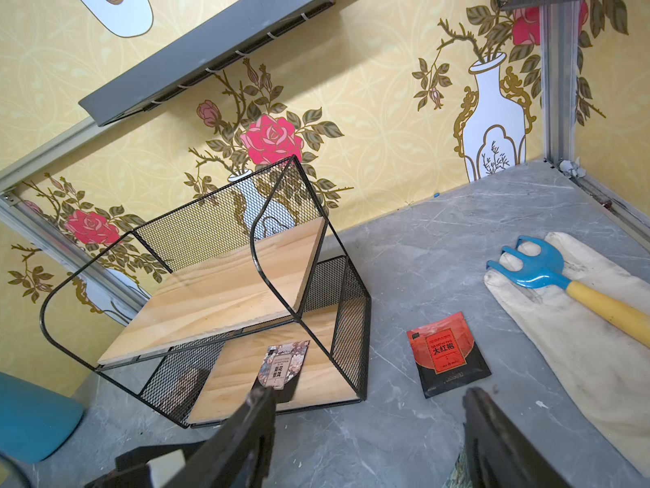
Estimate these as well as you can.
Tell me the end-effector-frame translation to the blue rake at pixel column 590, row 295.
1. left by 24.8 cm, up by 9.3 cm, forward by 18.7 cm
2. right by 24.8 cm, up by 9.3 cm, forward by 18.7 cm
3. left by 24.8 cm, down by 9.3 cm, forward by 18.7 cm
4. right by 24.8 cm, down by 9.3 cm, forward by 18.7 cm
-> 4
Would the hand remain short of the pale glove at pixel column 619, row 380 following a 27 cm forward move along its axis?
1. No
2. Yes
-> 1
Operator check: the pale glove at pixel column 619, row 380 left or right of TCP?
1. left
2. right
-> 2
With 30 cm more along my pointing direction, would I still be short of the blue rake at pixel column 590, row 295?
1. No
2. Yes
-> 1
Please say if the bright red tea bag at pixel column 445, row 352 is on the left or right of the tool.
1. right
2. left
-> 1
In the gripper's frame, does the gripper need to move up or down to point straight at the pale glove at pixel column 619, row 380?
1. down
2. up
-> 1
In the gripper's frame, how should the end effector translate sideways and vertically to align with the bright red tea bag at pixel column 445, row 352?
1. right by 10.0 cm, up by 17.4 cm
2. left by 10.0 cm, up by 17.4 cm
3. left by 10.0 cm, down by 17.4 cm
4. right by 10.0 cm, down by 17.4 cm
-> 4
